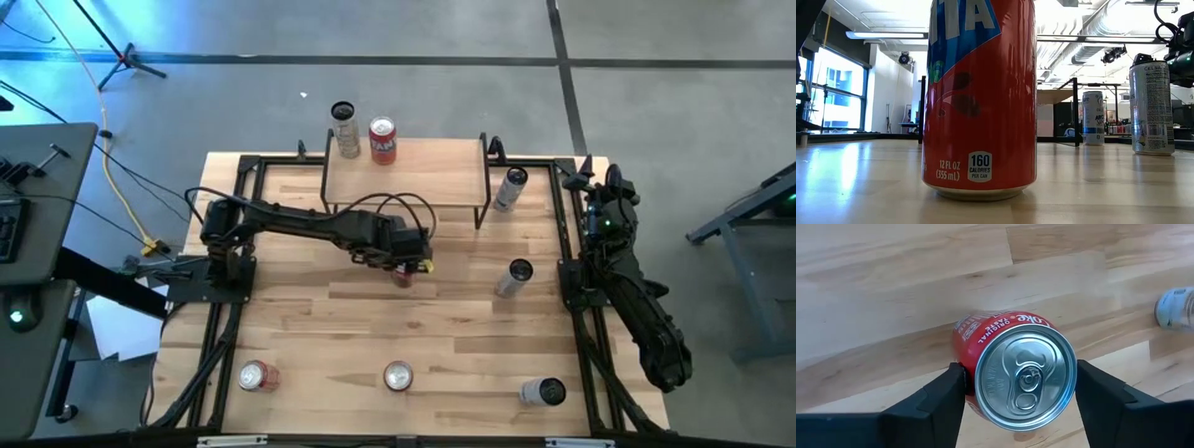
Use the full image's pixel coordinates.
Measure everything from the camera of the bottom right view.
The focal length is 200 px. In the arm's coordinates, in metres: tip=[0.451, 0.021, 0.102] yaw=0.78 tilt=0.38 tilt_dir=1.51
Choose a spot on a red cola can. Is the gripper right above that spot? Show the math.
Red cola can: pixel (1013, 373)
Where the gripper would land: (1014, 372)
Gap right in the image ≈ -0.004 m
Gap up in the image ≈ 0.003 m
Image right, in the arm's axes = (cos(yaw), sin(yaw)) = (cos(0.78), sin(0.78)) = (0.711, 0.703)
Image up, in the arm's axes = (-sin(yaw), cos(yaw)) = (-0.703, 0.711)
Move = gap right * image right + gap up * image up = -0.004 * (0.711, 0.703) + 0.003 * (-0.703, 0.711) = (-0.005, -0.001) m
Target = tip + move = (0.451, 0.021) + (-0.005, -0.001) = (0.446, 0.020) m
Distance to move = sqrt((-0.005)^2 + (-0.001)^2) = 0.005 m
Lined up (within 0.02 m)? 0.005 < 0.02, so yes
